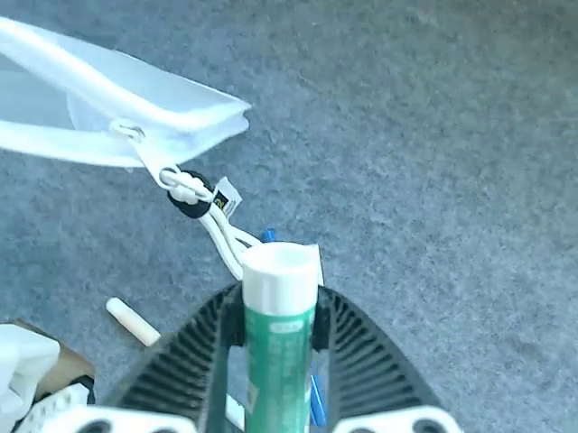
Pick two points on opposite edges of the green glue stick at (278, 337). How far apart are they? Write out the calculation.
Physical size ~ 1.9 cm
Endpoints: (246, 337), (311, 337)
Size in pixels = 311 - 246 = 65 px
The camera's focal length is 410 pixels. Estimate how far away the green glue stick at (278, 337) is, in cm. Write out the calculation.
Depth = focal length * physical size / size in pixels = 410 * 1.9 / 65 = 12.0 cm
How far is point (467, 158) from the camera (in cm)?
33.0
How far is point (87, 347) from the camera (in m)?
0.301
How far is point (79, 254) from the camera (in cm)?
31.7
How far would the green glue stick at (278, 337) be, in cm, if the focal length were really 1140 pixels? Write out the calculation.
Depth = focal length * physical size / size in pixels = 1140 * 1.9 / 65 = 33.3 cm
